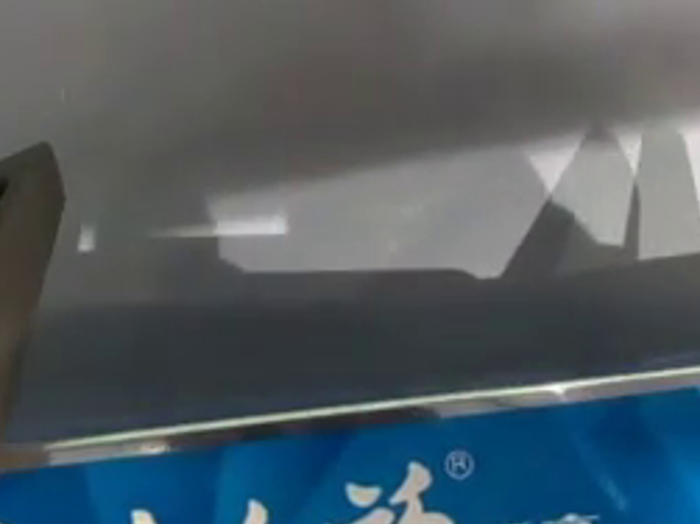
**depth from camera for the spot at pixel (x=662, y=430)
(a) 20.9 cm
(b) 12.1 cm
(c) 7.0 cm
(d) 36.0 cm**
b

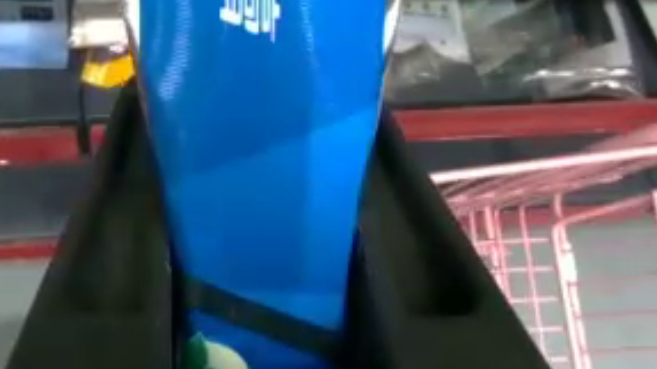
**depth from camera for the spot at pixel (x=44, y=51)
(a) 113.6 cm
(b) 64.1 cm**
b

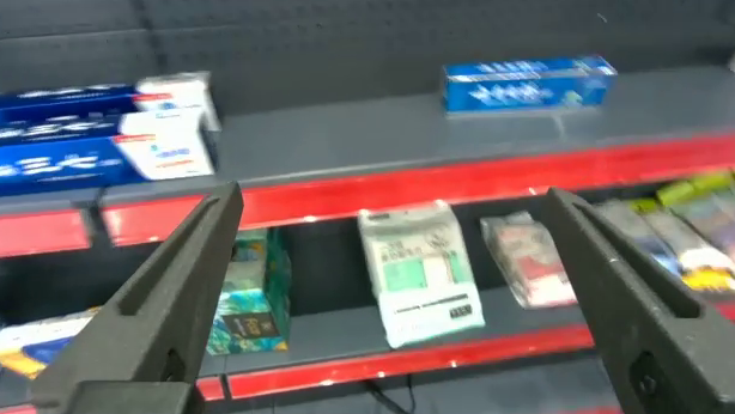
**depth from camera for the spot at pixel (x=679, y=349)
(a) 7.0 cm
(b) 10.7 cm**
a

